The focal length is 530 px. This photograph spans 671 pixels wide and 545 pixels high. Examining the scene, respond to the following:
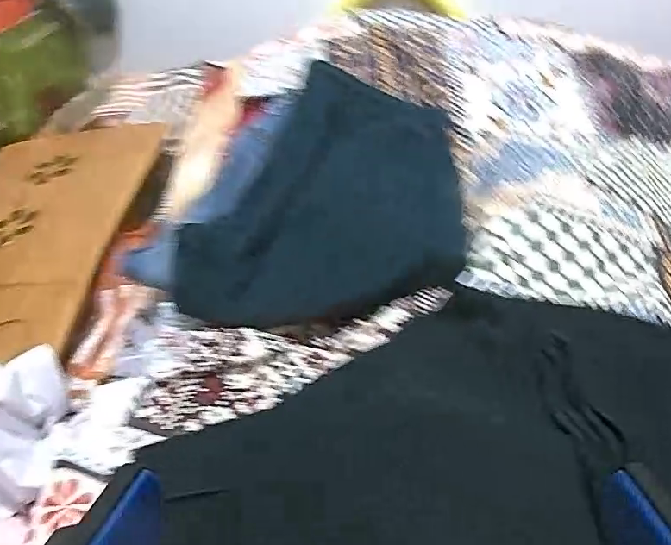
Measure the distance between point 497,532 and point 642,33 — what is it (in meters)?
1.727

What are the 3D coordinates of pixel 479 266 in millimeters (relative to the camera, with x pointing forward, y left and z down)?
(348, -97, -5)

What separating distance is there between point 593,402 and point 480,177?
1.135 feet

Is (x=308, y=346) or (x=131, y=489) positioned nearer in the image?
(x=131, y=489)

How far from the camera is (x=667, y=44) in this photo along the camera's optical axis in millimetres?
1377

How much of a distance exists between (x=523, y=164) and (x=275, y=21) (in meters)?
1.227

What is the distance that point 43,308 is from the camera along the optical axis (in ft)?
1.578

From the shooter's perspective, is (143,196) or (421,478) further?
(143,196)

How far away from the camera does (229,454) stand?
26.9 cm

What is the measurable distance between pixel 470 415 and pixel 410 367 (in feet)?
0.152

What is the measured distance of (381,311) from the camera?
0.404 meters

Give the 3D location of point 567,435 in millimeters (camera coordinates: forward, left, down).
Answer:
(217, -106, 74)

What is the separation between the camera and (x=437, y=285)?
15.48 inches

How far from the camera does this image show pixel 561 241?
15.17 inches

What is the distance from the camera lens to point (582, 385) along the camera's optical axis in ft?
0.784

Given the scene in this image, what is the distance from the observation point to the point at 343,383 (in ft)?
0.899

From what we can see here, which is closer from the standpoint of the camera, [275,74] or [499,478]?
[499,478]

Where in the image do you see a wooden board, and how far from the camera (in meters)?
(10, 254), 0.548 meters
